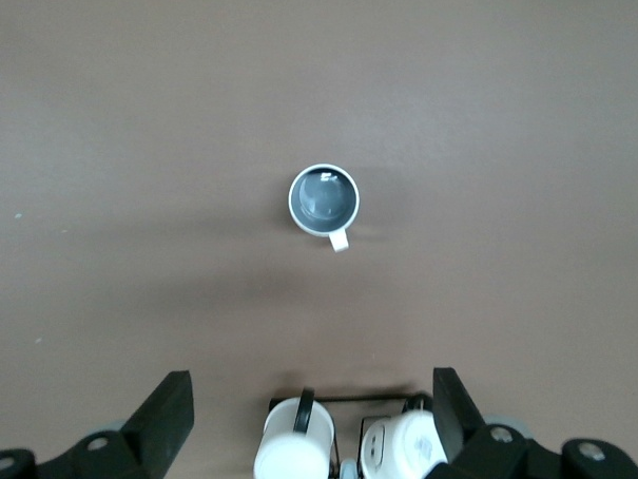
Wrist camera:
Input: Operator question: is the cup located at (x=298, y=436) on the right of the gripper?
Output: No.
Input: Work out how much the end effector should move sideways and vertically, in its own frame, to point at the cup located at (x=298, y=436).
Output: 3.4 cm left and 21.7 cm down.
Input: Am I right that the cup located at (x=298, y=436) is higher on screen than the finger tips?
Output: No.
